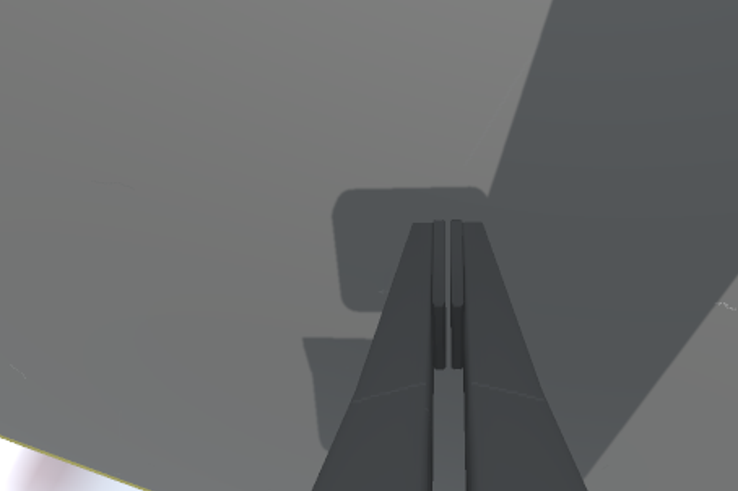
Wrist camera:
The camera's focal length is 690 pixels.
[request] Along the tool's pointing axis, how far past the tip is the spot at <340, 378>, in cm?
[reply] About 12 centimeters, forward only.
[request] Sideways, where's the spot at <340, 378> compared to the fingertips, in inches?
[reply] 2 inches to the left.
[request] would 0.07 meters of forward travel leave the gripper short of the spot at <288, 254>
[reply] yes
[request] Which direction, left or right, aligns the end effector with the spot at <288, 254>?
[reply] From what I can see, left.
